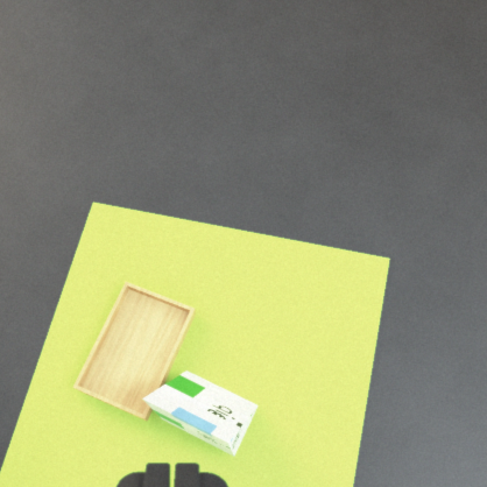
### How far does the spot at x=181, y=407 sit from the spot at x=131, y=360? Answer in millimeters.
83

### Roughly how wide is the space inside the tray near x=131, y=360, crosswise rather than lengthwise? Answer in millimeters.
49

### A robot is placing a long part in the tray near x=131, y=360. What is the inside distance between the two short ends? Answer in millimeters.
77

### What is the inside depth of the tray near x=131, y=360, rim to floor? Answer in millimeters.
8

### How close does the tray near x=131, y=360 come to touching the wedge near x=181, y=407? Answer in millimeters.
8

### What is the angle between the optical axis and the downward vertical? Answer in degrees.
24

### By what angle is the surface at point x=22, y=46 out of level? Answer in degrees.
0

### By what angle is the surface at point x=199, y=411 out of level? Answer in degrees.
64

